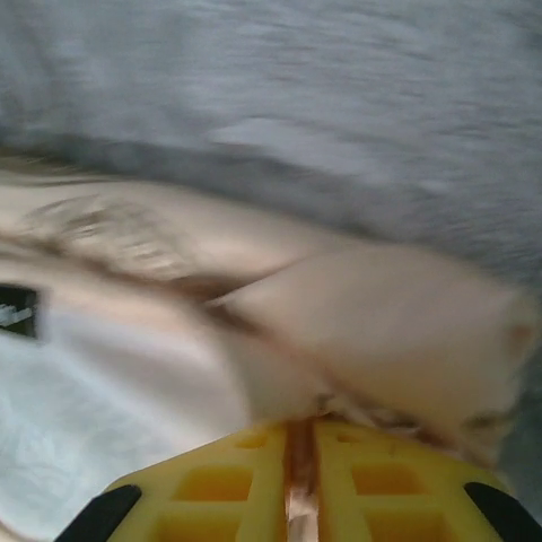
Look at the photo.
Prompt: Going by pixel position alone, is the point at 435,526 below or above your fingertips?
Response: The point at 435,526 appears below the fingertips in the picture.

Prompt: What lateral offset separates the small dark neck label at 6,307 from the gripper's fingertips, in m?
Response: 0.083 meters to the left.

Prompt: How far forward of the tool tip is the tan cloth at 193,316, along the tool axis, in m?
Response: Still 0.012 meters.

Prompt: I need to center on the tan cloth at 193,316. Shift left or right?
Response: Left, judging by the image.

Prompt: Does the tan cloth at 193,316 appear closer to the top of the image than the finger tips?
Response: Yes.

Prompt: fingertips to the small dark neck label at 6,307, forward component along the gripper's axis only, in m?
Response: It's 0.037 meters.

